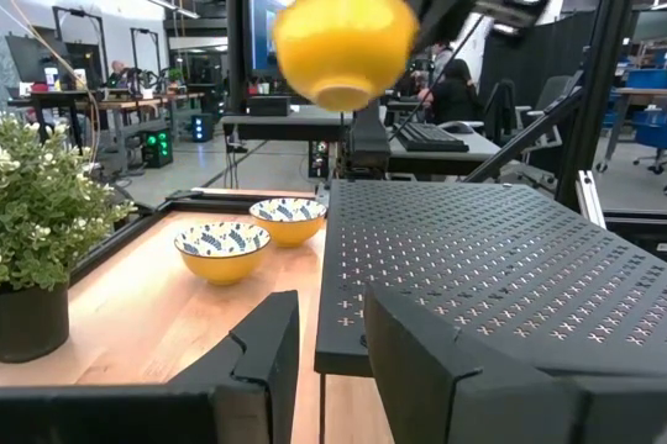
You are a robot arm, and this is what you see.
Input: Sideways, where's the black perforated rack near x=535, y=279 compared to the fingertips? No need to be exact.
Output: 5 in right or so.
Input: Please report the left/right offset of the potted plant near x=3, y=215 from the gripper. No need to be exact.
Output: My estimate is 9 in left.
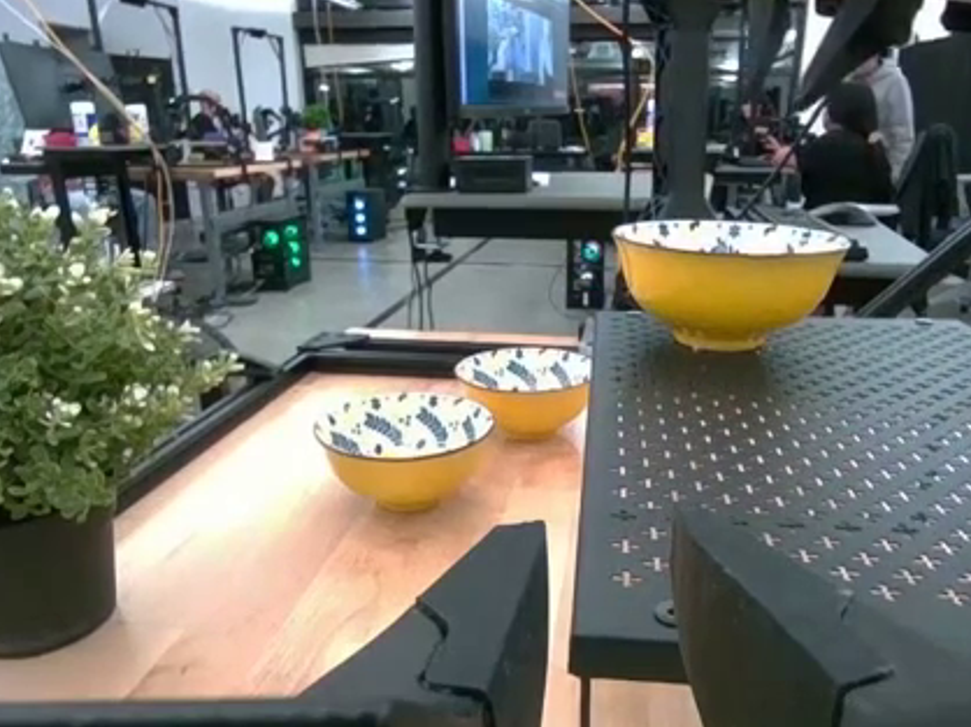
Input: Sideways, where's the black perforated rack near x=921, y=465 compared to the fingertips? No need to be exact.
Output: 5 in right or so.
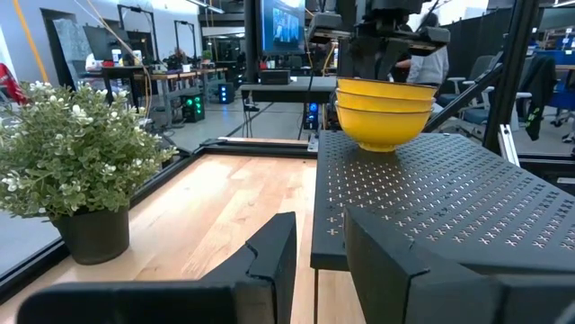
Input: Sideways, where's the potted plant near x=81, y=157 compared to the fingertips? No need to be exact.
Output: 9 in left or so.
